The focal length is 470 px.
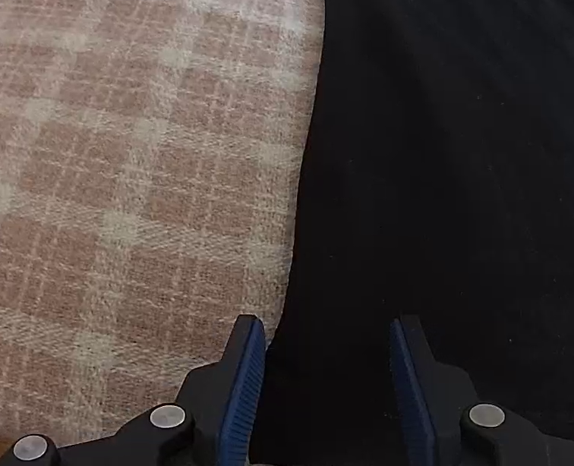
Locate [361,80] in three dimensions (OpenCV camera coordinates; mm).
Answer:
(32, -65, 192)

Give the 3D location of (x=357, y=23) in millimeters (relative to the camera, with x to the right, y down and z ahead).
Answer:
(33, -102, 211)

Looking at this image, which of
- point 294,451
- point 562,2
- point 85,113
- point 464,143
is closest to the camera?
point 294,451

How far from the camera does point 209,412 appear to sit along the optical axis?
80 mm

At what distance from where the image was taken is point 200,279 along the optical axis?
14.5 cm

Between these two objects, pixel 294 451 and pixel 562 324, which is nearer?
pixel 294 451

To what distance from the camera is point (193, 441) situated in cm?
7.5

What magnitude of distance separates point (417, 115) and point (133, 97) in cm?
11.7

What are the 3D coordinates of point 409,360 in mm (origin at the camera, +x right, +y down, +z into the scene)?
(26, 27, 95)

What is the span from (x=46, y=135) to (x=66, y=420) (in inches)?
3.99

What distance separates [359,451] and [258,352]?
0.048 meters

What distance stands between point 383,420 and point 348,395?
13 mm

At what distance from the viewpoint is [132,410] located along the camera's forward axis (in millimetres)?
124

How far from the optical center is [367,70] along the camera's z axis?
196 mm

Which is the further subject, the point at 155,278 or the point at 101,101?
the point at 101,101

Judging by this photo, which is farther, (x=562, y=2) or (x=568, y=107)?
(x=562, y=2)

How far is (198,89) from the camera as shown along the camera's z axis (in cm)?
18.0

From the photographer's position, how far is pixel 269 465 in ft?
0.396

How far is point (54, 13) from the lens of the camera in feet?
0.611

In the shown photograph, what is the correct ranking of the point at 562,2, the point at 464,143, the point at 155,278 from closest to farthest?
1. the point at 155,278
2. the point at 464,143
3. the point at 562,2

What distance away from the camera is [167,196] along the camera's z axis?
0.512 feet

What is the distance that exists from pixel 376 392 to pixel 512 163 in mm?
125

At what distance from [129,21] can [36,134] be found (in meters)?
0.073
